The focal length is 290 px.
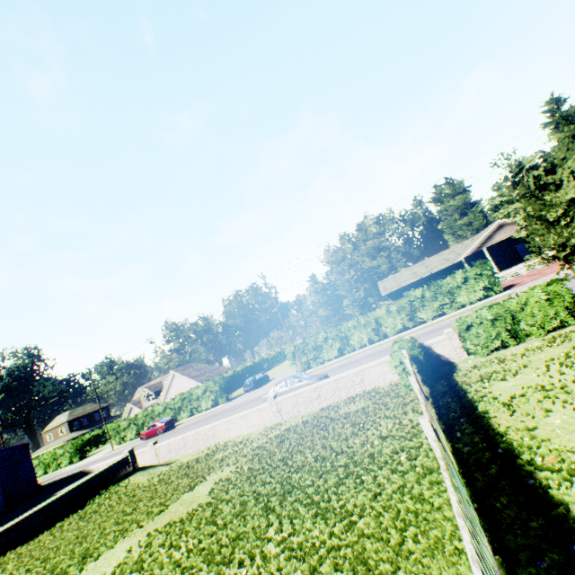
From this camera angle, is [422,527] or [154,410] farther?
[154,410]

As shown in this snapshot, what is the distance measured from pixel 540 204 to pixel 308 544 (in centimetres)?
1377

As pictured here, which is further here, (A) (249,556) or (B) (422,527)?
(A) (249,556)

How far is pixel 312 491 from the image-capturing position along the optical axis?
18.8 feet

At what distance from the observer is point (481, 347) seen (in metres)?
12.2

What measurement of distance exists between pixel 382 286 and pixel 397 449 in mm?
41572

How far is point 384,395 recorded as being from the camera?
39.3 feet

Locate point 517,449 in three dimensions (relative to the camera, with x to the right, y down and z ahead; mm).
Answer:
(3412, 2410, 4273)

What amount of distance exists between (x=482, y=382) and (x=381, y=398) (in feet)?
15.4

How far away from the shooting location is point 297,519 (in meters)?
4.96

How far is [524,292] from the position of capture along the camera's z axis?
40.1ft

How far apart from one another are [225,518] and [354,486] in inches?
115

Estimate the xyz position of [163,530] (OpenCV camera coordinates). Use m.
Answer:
(-2.84, 5.58, 6.60)

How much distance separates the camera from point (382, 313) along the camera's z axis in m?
29.4

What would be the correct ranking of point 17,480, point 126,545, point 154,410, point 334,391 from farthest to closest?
point 154,410
point 17,480
point 334,391
point 126,545

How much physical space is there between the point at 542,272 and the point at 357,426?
29776 millimetres

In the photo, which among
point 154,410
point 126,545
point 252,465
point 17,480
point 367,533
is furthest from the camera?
point 154,410

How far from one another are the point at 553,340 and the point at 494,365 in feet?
5.72

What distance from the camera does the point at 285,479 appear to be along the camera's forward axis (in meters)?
7.06

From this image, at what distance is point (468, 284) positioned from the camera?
1049 inches

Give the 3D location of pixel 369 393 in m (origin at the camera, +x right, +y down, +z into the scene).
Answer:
(3.87, 4.97, 13.52)

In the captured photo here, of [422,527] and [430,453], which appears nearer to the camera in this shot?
[422,527]

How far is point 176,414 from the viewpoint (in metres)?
38.9
